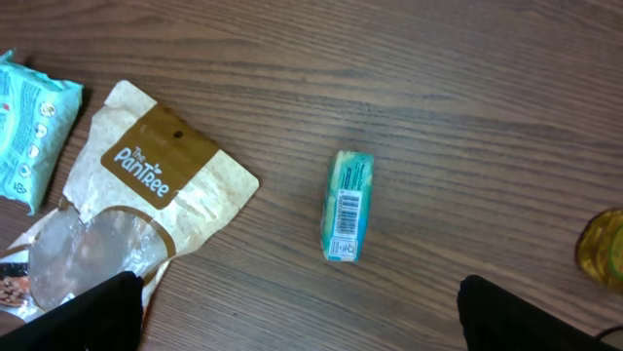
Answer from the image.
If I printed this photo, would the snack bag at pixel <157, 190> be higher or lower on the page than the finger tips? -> In the photo, the snack bag at pixel <157, 190> appears higher than the finger tips.
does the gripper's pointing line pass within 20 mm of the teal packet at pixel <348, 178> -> no
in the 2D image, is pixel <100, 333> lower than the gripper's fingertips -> Yes.
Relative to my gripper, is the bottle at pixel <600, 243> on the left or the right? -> Right, as far as I can tell.
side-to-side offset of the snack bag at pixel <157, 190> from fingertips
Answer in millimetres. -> Probably 118 mm to the left.
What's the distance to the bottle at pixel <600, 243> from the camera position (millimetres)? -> 229 mm, roughly.
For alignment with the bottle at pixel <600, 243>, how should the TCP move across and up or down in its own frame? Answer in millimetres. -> Aligning the claw with the bottle at pixel <600, 243> in the gripper's frame takes 213 mm to the right and 71 mm down.
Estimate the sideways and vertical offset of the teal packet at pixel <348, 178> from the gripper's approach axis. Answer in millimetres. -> It's 26 mm to the right and 20 mm down.
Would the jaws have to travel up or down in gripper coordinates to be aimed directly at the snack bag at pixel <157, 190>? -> For pointing at the snack bag at pixel <157, 190>, the required vertical shift in the gripper frame is down.
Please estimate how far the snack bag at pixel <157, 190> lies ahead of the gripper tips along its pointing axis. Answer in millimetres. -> Something like 143 mm.
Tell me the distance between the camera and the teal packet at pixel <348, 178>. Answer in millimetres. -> Close to 213 mm.
